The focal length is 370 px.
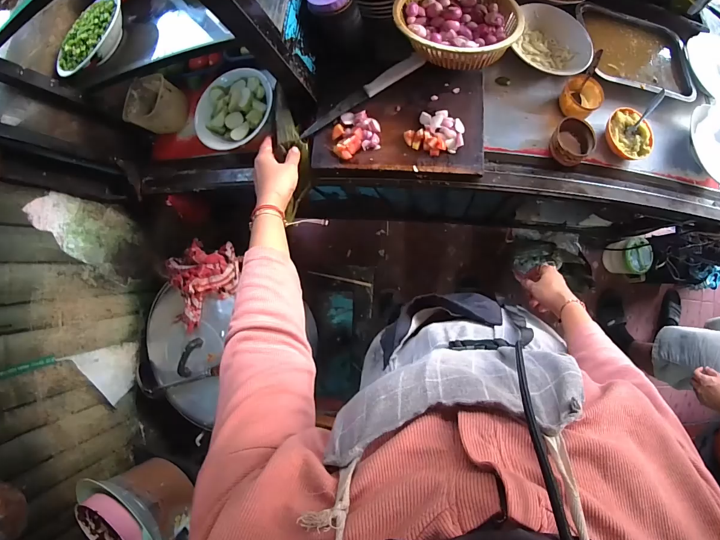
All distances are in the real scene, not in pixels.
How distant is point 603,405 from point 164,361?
2.599 feet

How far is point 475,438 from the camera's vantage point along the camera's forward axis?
0.20 meters

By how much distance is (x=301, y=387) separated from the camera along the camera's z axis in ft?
1.18

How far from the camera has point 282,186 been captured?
49.0 cm

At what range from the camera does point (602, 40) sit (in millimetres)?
471

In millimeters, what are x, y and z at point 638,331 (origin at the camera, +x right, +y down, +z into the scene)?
(1148, 243, 1189)

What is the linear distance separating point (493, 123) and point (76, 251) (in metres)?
0.80

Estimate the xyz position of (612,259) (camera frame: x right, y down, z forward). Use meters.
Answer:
(0.936, -0.046, 1.140)

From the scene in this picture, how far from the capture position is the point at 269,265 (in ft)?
1.40

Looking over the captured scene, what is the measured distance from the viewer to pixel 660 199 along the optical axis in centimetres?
45.0

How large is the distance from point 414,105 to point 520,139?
0.18 metres

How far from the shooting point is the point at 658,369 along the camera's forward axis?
0.82 metres

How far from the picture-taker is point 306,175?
573 mm

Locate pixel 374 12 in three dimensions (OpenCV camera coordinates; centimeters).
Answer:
(2.1, -42.7, 50.5)

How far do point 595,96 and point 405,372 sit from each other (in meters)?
0.54

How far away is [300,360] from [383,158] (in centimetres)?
31.8

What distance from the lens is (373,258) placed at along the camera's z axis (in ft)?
4.60
